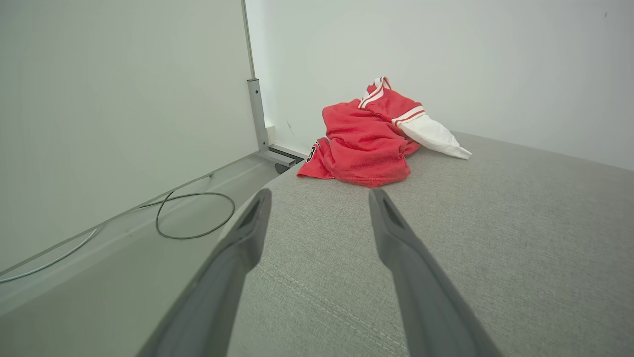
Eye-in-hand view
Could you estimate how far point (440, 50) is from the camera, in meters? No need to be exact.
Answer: 0.62
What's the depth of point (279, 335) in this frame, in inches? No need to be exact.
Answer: 9
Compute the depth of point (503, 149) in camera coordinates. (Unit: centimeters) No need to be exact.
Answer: 41
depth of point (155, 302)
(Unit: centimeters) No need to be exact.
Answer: 56
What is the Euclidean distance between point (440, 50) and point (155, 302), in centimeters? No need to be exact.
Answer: 97
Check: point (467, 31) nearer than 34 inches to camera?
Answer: Yes
